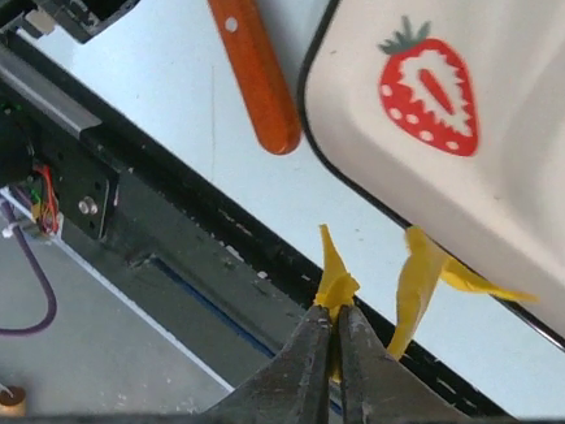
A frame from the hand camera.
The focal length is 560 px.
How much distance separates the camera from pixel (308, 237), in centimetres? Format: JSON -> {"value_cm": 34.7}
How far does pixel (127, 293) sit from pixel (296, 290), in centimetres? Format: JSON -> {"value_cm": 17.0}
Which is the more faraway one, pixel (39, 128) or pixel (353, 104)? Format: JSON -> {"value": "pixel (39, 128)"}
I need to know which of pixel (81, 89) and pixel (226, 137) is farther from the camera. Format: JSON -> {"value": "pixel (81, 89)"}
Quick one: depth of pixel (296, 290), in centimetres? Format: JSON -> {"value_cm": 37.3}
depth of pixel (127, 293)
Measure in centimetres. Format: JSON -> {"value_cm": 47.3}
how far is it pixel (81, 89) to pixel (308, 237)
Measure in centimetres. Format: JSON -> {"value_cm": 20.5}
